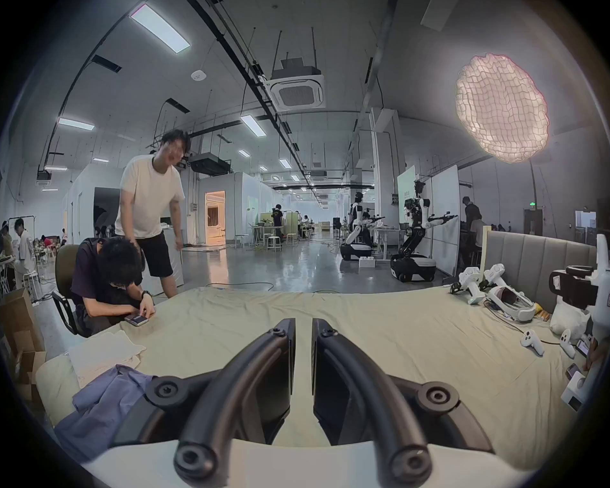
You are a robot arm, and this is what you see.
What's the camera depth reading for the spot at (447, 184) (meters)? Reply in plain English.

About 2.26 m from the camera.

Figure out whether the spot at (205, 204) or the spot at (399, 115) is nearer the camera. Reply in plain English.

The spot at (399, 115) is the nearer one.

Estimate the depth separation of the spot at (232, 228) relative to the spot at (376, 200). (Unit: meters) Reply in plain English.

The spot at (232, 228) sits 0.94 m further back.

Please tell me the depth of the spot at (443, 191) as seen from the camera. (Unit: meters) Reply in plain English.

It's roughly 2.44 m from the lens.

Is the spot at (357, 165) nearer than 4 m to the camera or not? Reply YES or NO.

NO

